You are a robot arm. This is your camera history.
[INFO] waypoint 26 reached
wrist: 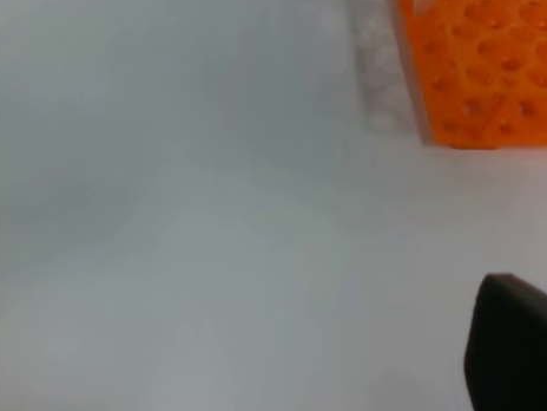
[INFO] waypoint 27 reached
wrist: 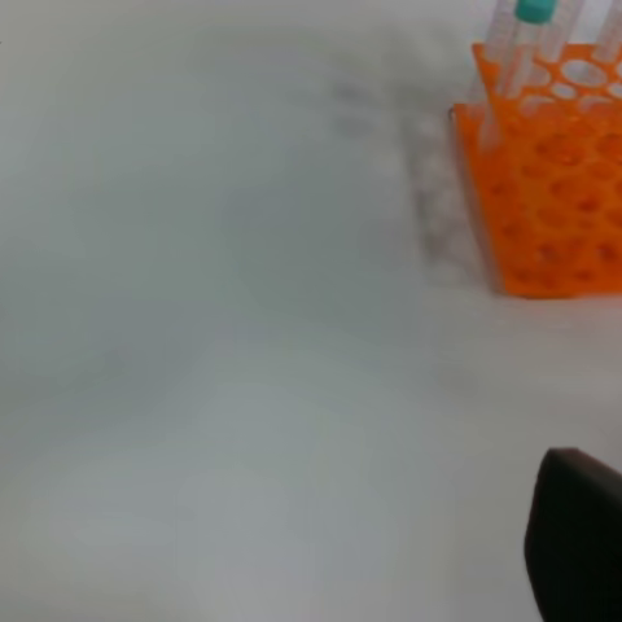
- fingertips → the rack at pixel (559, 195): 38.7 centimeters.
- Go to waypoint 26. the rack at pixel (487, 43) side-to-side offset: Right by 18.9 centimeters.
